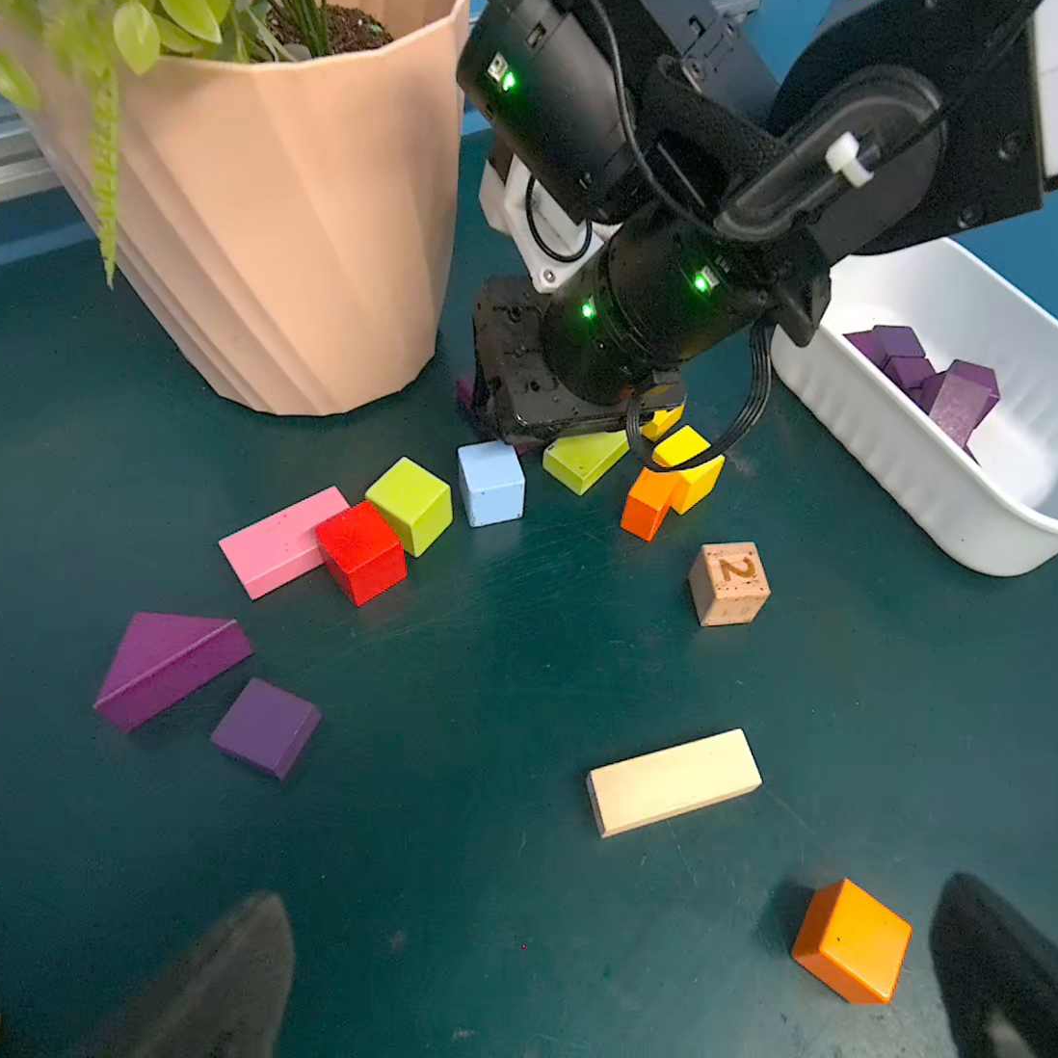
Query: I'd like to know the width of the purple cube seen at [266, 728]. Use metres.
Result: 0.034 m
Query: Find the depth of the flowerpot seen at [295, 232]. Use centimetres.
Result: 27.2 cm
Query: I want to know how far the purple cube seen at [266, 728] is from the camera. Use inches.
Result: 10.5 in
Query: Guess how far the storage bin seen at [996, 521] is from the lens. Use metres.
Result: 0.350 m
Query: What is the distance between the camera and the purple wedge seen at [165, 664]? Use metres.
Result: 0.263 m
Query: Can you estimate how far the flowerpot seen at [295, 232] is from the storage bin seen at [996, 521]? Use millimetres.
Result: 369 mm
